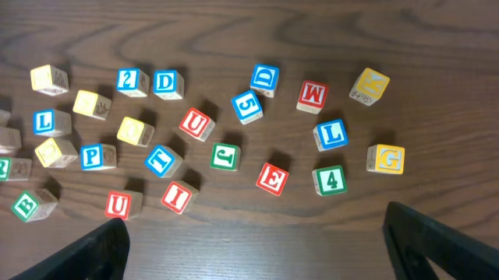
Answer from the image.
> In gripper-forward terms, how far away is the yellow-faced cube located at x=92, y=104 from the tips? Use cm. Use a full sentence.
Moving straight along its axis, the tool tip reaches the level of the yellow-faced cube located at x=92, y=104 after 24.7 cm.
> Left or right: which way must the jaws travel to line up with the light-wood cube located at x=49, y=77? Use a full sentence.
The light-wood cube located at x=49, y=77 is positioned to the gripper's left.
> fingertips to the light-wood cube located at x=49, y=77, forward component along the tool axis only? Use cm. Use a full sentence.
Along the tool axis, the light-wood cube located at x=49, y=77 sits beyond the tool tip by 27.5 cm.
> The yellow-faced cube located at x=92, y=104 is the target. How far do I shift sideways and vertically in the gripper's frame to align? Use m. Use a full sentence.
The alignment correction needed for the yellow-faced cube located at x=92, y=104 in the tool frame is 0.206 m left and 0.025 m down.
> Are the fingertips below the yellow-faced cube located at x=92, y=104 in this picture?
Yes.
